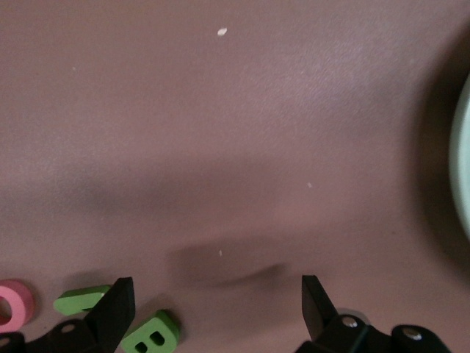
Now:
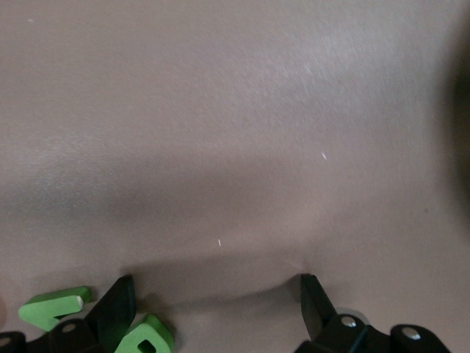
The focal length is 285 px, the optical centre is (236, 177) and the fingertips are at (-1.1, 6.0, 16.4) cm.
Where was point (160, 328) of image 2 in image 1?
[168, 321]
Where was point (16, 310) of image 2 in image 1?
[51, 302]
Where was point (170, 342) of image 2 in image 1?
[176, 333]
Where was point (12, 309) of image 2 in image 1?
[48, 301]
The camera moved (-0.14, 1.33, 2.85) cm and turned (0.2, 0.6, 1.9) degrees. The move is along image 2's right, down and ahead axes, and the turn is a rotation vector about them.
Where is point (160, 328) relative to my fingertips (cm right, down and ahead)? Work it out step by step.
In image 1: (168, 321)
Lens distortion: small, but the parallax is too slight for a reliable depth
Depth by eye ≈ 14.4 cm
Right of the camera = (x − centre x) × depth / focal length = (160 − 236) × 14.4 / 285 = -3.8 cm
Down from the camera = (y − centre y) × depth / focal length = (328 − 177) × 14.4 / 285 = 7.6 cm
From the fingertips = (right, down, depth) − fingertips = (-3.8, 7.6, 14.4) − (-1.1, 6.0, 16.4) = (-2.7, 1.6, -2.0) cm
Between the fingers? maybe
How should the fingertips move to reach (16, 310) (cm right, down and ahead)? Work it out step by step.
In image 1: (51, 302)
Lens distortion: small
Without the rotation = (51, 302) rotated by (-0.2, -0.6, -1.9) degrees = (51, 310)
Parallax in x = 51 − 16 = 35 px
Pixels from centre = 51 − 236 = -185 px
Depth = (focal length × move right − pixels from centre × move ahead) / parallax = (285 × (-0.14) − (-185) × 2.85) / 35 = (-39.9 − (-527.25)) / 35 = 487.35 / 35 = 13.9 cm
Right of the camera ≈ -10.9 cm
Down from the camera ≈ 6.6 cm
From the fingertips = (right, down, depth) − fingertips = (-10.9, 6.6, 13.9) − (-1.1, 6.0, 16.4) = (-9.8, 0.6, -2.5) cm
Between the fingers? no
